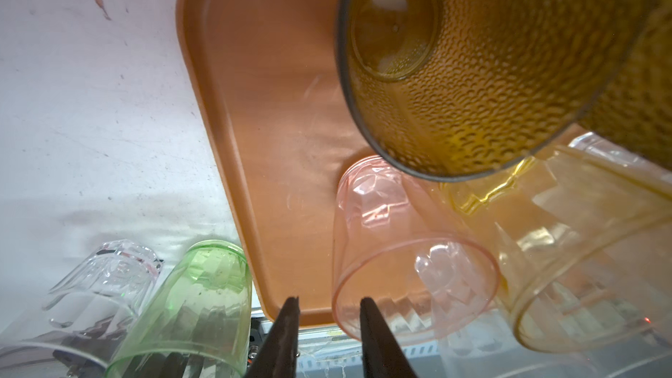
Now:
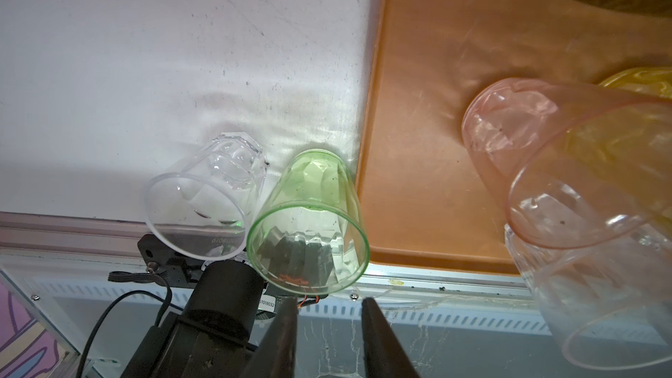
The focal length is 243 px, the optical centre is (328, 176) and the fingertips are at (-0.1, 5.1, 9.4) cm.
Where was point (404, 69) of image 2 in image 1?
[261, 164]
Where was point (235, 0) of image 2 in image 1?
[64, 131]
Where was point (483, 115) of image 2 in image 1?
[345, 199]
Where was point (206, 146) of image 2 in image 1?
[81, 267]
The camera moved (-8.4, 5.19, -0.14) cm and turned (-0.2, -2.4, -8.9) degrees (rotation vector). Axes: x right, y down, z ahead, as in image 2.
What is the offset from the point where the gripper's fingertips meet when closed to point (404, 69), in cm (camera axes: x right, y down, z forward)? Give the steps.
Match in image 1: (261, 164)
Lens distortion: small
With the camera's turn undone = (261, 164) rotated by (0.2, 2.4, 8.9) degrees = (274, 154)
Shift in x = 274 - 404 = -130 px
Pixels from centre = 274 - 328 = -54 px
Depth = (focal length * move right - pixels from centre * move ahead) / shift = (243 * (-8.4) - (-54) * (-0.14)) / (-130) = (-2041.2 - 7.56) / (-130) = -2048.76 / (-130) = 15.8 cm
Right of the camera ≈ 4.9 cm
Down from the camera ≈ -6.5 cm
Offset = (right, down, depth) - fingertips = (4.9, -6.5, 15.8) - (-0.1, 5.1, 9.4) = (5.0, -11.6, 6.4) cm
If I closed now, would that point be between the fingertips? no
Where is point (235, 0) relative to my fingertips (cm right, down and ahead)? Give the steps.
Match in image 1: (64, 131)
Lens distortion: small
With the camera's turn undone = (64, 131) rotated by (0.2, 2.4, 8.9) degrees = (95, 94)
Shift in x = 95 - 235 = -140 px
Pixels from centre = 95 - 328 = -233 px
Depth = (focal length * move right - pixels from centre * move ahead) / shift = (243 * (-8.4) - (-233) * (-0.14)) / (-140) = (-2041.2 - 32.62) / (-140) = -2073.82 / (-140) = 14.8 cm
Right of the camera ≈ -5.7 cm
Down from the camera ≈ -10.0 cm
Offset = (right, down, depth) - fingertips = (-5.7, -10.0, 14.8) - (-0.1, 5.1, 9.4) = (-5.6, -15.1, 5.4) cm
If I closed now, would that point be between the fingertips? no
